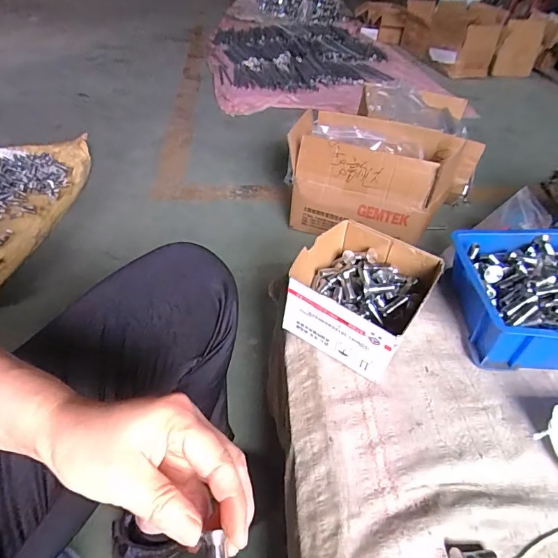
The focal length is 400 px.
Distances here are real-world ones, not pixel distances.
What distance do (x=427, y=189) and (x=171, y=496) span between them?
0.959 metres

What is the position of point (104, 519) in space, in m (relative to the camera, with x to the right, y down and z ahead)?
(-0.272, 0.374, 0.624)

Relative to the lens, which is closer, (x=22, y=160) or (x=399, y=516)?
(x=399, y=516)

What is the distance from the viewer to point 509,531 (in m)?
0.342

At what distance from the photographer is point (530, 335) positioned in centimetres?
41.6

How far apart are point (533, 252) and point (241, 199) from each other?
951mm

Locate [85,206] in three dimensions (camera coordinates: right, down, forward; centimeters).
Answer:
(-58.2, -21.7, 120.6)

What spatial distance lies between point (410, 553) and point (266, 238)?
0.900 m

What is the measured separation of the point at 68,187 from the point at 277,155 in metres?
0.748

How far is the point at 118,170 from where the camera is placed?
55.86 inches

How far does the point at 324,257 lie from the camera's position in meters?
0.521

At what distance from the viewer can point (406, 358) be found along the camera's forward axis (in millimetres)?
469

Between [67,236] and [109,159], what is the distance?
0.510 meters

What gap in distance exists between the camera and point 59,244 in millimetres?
1068

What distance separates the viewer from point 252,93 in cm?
206.0

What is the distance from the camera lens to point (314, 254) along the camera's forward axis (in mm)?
500

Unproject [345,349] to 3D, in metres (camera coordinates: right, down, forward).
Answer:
(0.072, 0.076, 0.436)

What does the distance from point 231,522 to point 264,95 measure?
2.096 m

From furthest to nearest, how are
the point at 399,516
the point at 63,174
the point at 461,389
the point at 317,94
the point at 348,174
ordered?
1. the point at 317,94
2. the point at 63,174
3. the point at 348,174
4. the point at 461,389
5. the point at 399,516

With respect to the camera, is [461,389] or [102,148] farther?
[102,148]

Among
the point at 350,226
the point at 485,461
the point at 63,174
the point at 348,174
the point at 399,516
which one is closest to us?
the point at 399,516

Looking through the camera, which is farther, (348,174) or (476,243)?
(348,174)

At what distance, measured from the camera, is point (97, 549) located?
0.586 m
